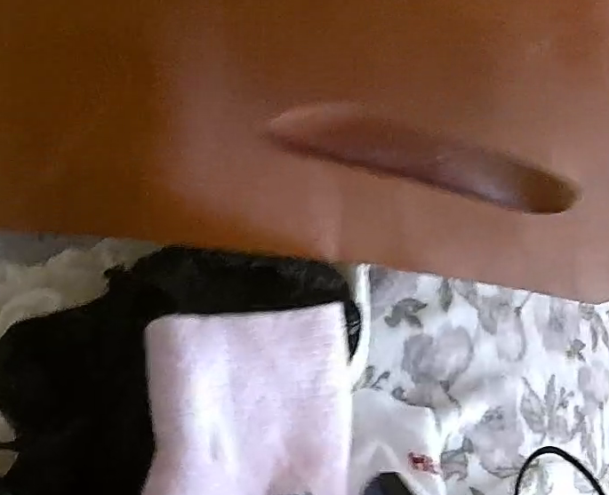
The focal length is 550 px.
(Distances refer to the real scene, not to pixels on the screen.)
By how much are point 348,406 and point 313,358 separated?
27mm

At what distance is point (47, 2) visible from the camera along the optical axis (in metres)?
0.071

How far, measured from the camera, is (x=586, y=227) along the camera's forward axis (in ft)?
0.572

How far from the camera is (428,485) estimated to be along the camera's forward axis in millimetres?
220

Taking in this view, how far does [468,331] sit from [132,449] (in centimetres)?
29.6

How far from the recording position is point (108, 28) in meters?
0.079

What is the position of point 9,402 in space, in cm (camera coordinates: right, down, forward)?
(-9.4, 4.9, 15.2)

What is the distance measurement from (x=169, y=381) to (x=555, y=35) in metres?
0.139

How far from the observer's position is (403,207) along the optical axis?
0.155m

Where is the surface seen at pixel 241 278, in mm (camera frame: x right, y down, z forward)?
(-24, 12, 208)

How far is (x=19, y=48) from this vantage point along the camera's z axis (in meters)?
0.079

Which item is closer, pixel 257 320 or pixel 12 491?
pixel 12 491

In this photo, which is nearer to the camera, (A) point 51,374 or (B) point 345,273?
(A) point 51,374

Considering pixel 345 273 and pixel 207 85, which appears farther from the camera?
pixel 345 273

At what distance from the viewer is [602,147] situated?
124 mm

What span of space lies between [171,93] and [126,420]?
0.107m

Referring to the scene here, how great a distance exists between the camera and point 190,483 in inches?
5.54
